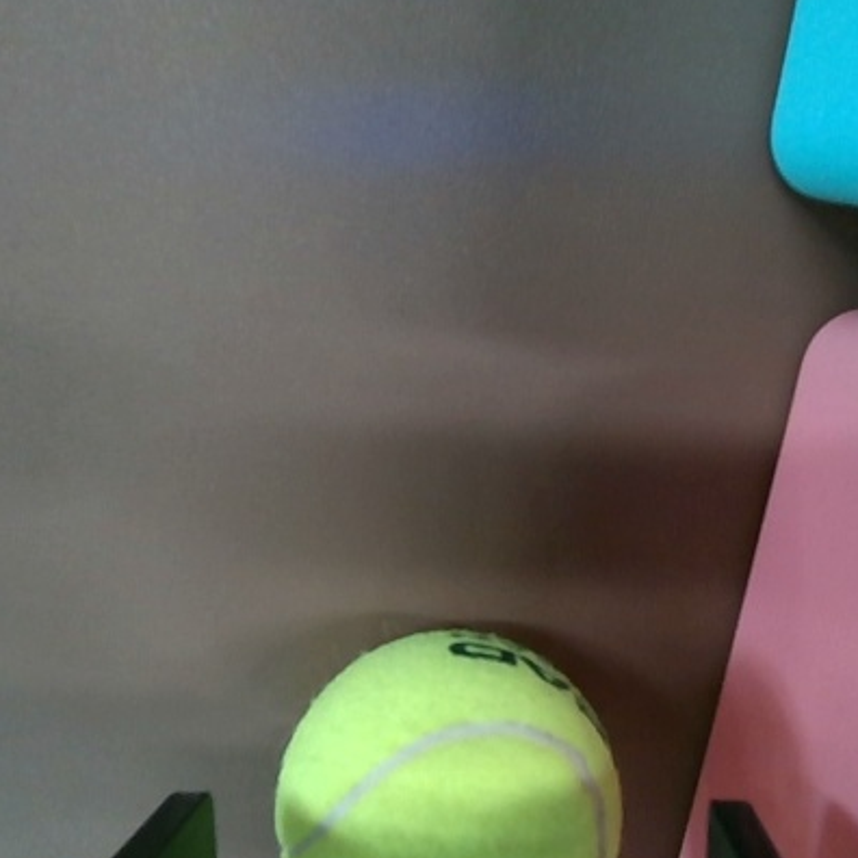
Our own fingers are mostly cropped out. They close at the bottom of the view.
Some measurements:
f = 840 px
shift to point the fingers at the tennis ball at pixel column 453, row 813: left 0.1 cm and up 1.4 cm
